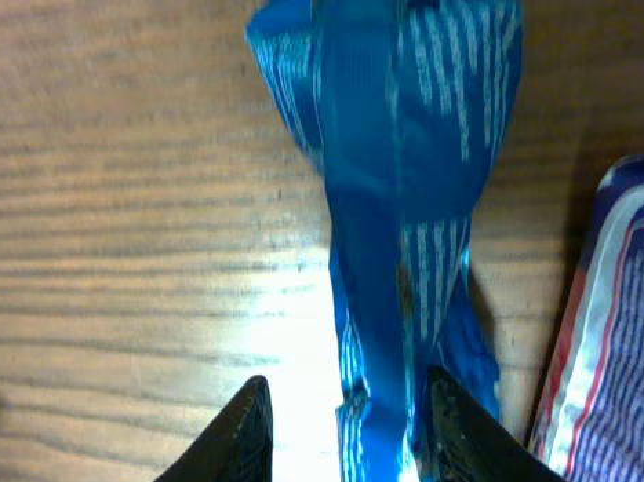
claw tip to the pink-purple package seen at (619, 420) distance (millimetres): 60
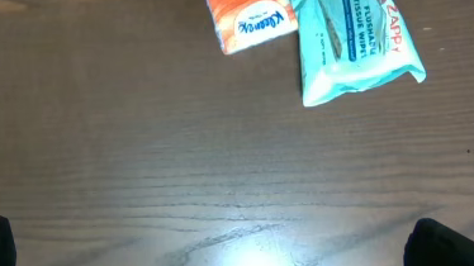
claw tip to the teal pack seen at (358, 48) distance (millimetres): 199
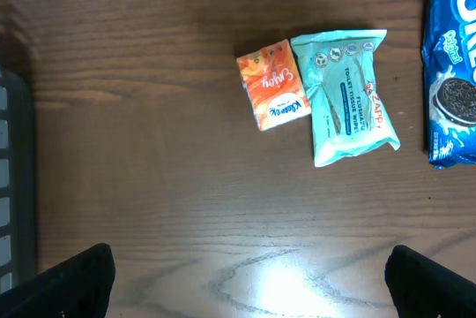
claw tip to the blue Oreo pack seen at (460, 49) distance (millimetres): 294
